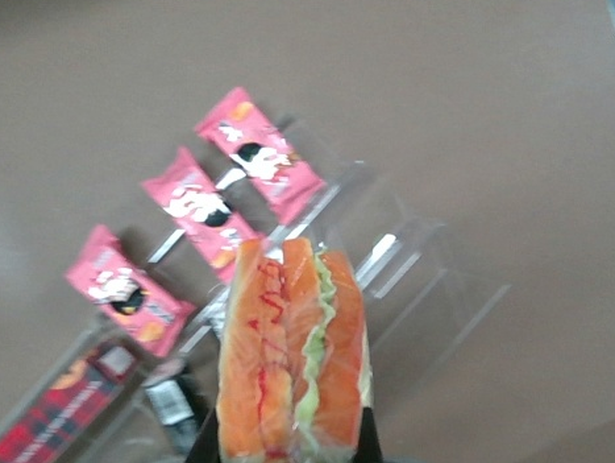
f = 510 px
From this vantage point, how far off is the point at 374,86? 21.3 inches.
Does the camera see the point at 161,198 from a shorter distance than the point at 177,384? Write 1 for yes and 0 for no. 0
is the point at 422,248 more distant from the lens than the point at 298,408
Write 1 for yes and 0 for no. 1
